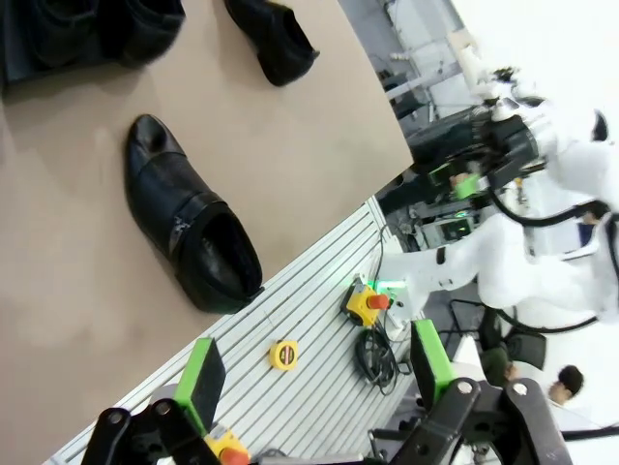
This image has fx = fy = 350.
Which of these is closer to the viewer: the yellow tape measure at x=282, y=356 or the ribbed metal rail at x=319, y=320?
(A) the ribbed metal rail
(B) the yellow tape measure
(B) the yellow tape measure

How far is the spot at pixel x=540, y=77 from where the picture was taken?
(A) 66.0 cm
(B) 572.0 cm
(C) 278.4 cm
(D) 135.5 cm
(C) 278.4 cm

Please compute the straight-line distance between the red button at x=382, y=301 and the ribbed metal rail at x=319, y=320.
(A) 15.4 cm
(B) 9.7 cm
(A) 15.4 cm

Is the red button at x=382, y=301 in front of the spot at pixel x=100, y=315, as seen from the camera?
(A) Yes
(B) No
(B) No

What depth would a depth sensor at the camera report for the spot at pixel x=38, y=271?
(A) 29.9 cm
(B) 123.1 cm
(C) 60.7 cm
(A) 29.9 cm

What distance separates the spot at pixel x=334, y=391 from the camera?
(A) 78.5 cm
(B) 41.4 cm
(A) 78.5 cm

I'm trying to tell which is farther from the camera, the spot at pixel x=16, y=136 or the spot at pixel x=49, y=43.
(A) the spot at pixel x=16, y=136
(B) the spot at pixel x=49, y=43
(A) the spot at pixel x=16, y=136

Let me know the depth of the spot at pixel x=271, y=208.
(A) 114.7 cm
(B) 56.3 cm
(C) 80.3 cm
(B) 56.3 cm

